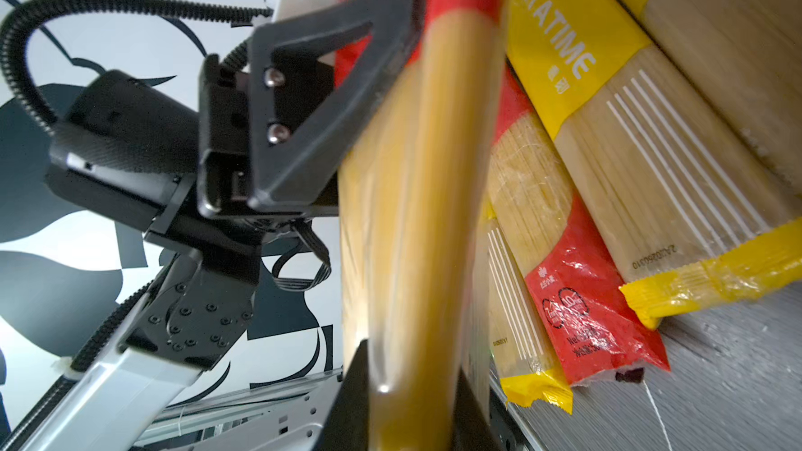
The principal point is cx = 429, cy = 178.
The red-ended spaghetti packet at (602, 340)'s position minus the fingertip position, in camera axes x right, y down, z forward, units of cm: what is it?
(12.4, 4.3, 10.4)
